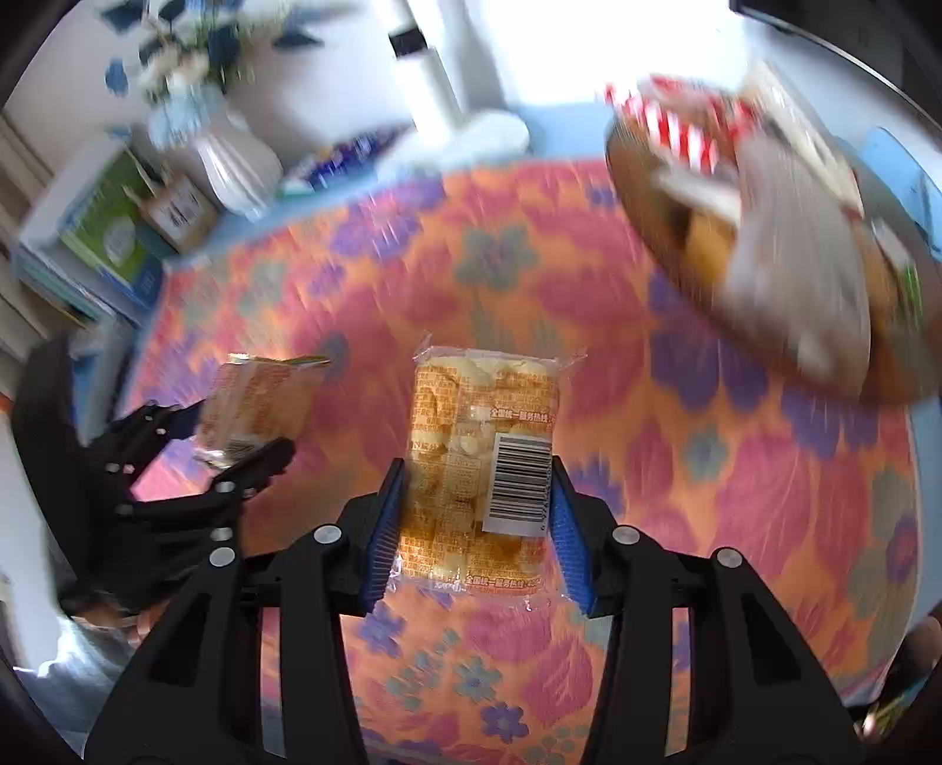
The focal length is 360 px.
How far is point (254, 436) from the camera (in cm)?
17.9
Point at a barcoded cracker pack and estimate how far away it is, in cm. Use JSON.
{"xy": [476, 511], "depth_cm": 10.3}
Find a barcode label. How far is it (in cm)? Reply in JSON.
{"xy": [518, 498], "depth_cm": 10.3}
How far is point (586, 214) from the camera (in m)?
0.23
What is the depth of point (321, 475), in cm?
19.9
